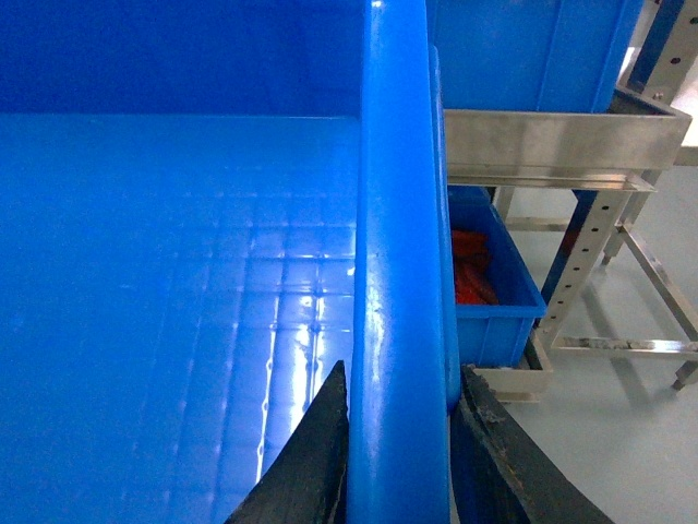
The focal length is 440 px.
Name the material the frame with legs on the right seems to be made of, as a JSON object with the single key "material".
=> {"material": "metal"}
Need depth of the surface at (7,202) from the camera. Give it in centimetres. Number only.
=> 27.3
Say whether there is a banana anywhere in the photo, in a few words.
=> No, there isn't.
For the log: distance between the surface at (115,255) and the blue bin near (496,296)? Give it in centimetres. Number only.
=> 87.5
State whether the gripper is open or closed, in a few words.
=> Closed around something between its fingers
